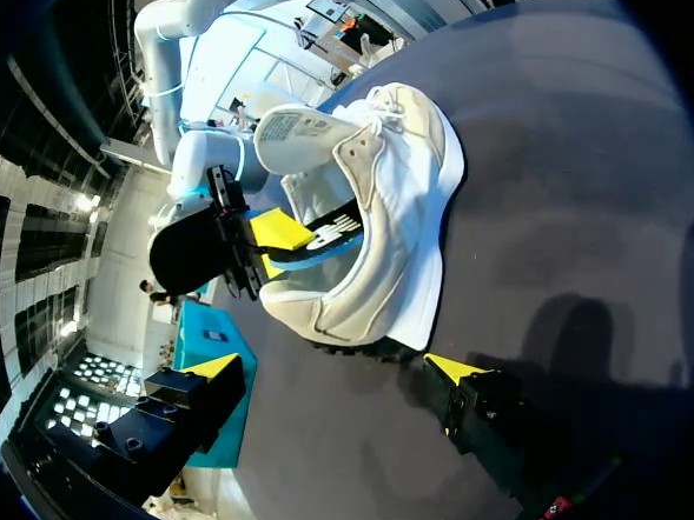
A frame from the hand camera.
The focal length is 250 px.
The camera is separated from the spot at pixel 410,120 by 187 mm.
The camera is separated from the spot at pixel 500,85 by 176 mm.
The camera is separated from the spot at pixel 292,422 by 277 mm.
